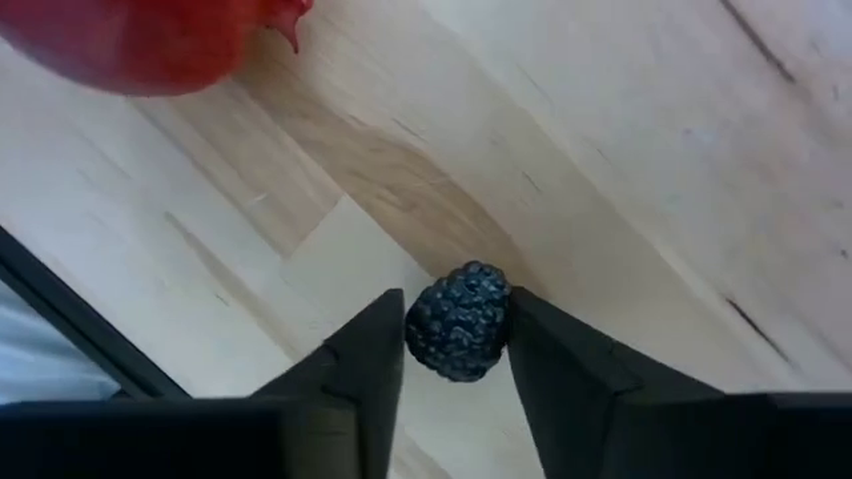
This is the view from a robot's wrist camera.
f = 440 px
> How much is the width of the dark berry at (458, 321)?
roughly 2.2 cm
> What's the depth to the red fruit at (147, 37)?
roughly 6.6 cm
> I'd like the distance from the camera to the dark berry at (458, 321).
roughly 9.6 cm
